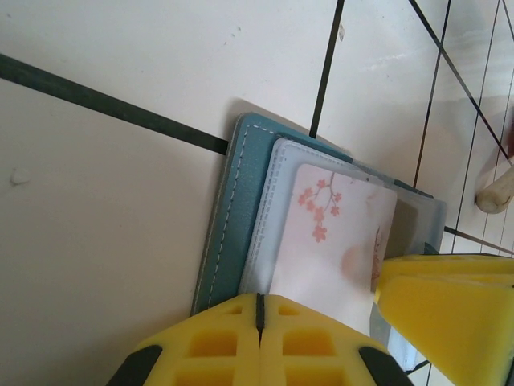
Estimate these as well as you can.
the white card at <333, 233> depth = 108 millimetres.
lateral correction for the white card at <333, 233> = Right: 25 millimetres.
